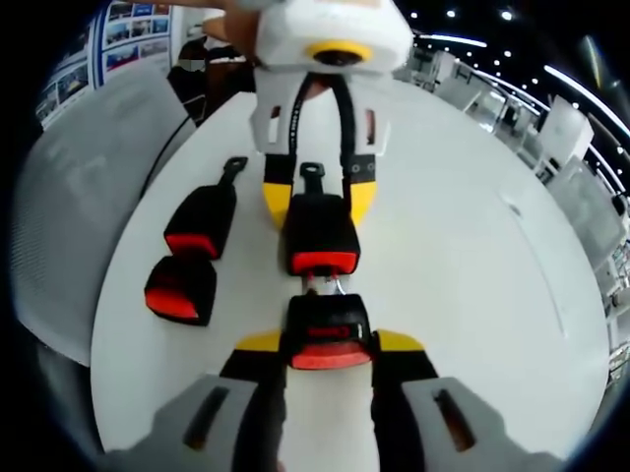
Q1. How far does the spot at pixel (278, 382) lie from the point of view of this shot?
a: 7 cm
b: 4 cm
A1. a

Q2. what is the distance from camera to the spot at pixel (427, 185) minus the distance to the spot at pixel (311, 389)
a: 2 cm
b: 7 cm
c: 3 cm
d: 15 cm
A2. d

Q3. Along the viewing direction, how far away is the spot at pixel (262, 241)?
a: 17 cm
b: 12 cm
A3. a

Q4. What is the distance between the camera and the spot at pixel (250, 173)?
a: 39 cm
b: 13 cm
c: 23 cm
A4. c

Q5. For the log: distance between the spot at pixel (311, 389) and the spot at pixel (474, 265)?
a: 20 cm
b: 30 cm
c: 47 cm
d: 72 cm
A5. a

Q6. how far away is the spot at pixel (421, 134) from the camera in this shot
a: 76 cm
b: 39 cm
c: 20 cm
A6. b

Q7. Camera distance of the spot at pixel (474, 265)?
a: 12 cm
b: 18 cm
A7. b

